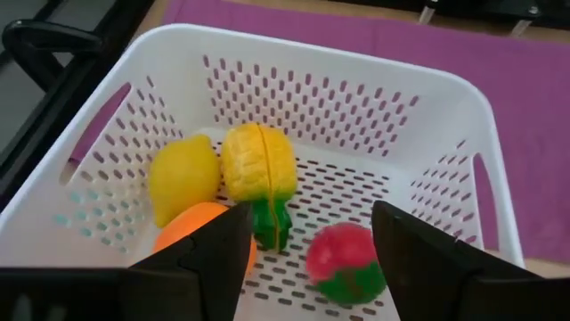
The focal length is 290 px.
[request] If the image is given a quarter turn counterclockwise, would the red toy fruit at (343, 267) end up above or below the lemon at (184, 166)?
[reply] Above
[request] In a horizontally flipped, selfie-style version of this photo, is the lemon at (184, 166) on the right or left?
[reply] Right
